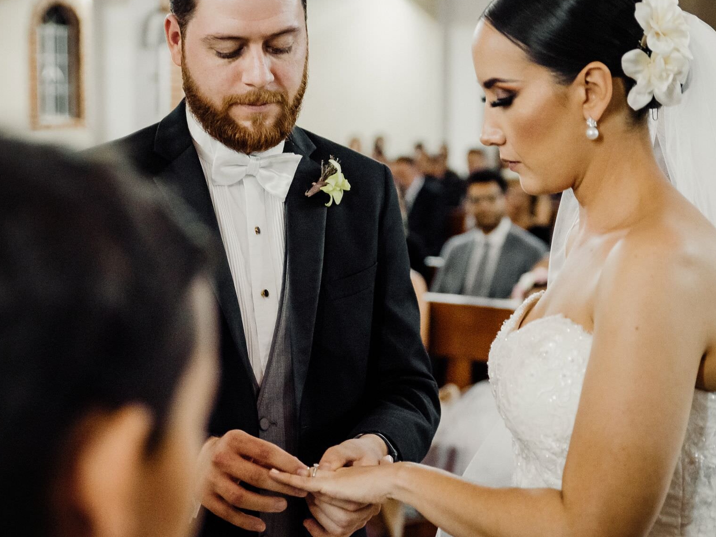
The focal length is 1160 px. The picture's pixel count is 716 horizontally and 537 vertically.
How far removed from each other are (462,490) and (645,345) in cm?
35

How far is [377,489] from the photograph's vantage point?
1735 mm

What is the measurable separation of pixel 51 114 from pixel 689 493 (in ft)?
45.8

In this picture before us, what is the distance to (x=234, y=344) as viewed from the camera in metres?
1.92

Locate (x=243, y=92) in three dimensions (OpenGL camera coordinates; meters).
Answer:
(-0.20, 0.31, -2.01)

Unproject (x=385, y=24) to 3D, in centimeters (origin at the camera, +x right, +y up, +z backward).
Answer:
(45, 396, -1881)

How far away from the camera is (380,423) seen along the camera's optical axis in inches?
78.8

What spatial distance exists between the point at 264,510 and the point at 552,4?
885 mm

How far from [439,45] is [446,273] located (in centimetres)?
1228

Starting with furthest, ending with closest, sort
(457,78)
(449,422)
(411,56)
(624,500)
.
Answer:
(411,56)
(457,78)
(449,422)
(624,500)

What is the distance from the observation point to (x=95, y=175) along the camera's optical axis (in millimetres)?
743

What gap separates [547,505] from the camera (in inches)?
62.5

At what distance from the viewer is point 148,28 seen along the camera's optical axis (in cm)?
1046

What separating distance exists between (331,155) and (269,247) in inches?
9.4

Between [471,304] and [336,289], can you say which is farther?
[471,304]

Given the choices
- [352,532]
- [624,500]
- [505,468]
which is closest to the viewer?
[624,500]

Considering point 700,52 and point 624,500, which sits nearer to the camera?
point 624,500

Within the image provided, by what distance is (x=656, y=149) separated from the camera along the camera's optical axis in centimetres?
213

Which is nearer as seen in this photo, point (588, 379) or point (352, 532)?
point (588, 379)

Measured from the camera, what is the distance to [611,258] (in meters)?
1.66

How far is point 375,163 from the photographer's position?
219 cm

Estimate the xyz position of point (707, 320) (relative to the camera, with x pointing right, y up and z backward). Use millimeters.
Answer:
(478, -71, -1592)

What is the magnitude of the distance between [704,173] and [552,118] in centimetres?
45
